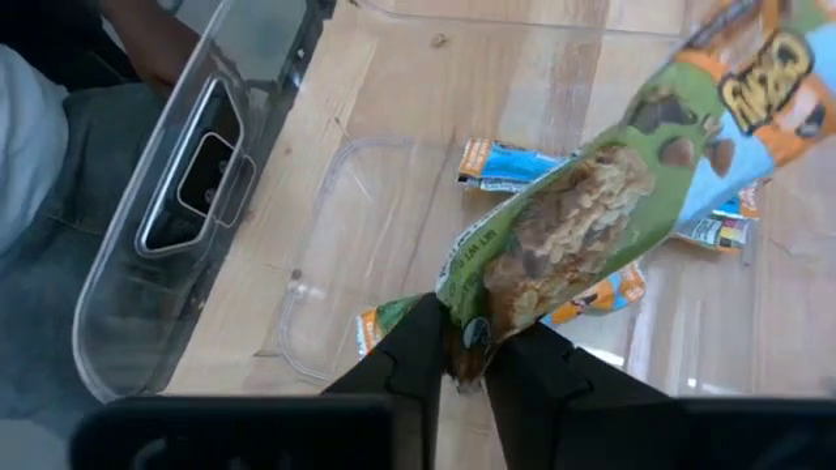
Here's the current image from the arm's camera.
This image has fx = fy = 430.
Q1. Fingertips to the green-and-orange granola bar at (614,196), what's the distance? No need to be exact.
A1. Around 48 millimeters.

